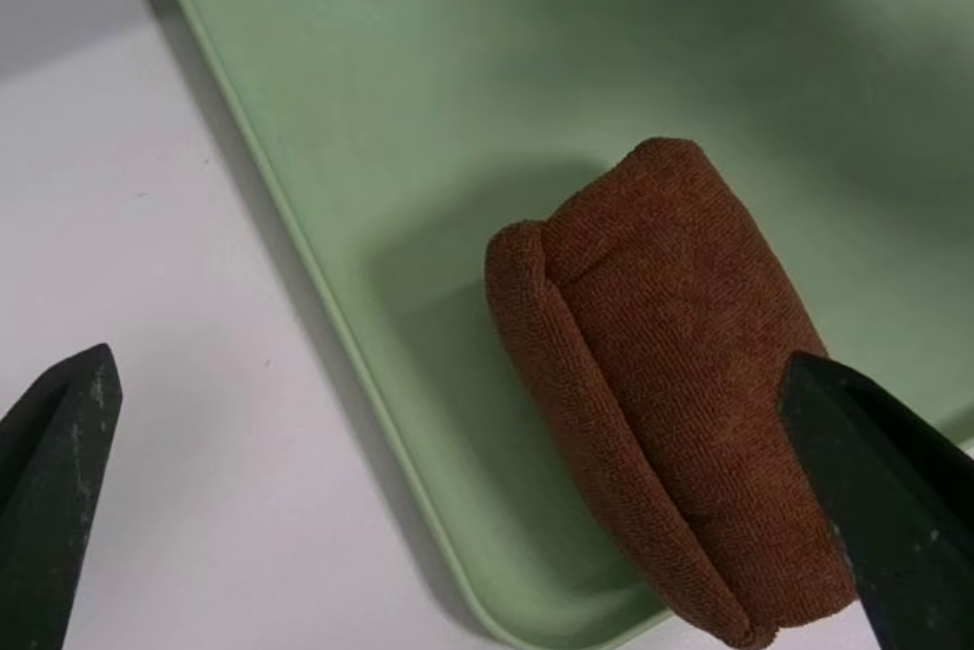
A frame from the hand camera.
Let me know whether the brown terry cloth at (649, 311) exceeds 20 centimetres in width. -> no
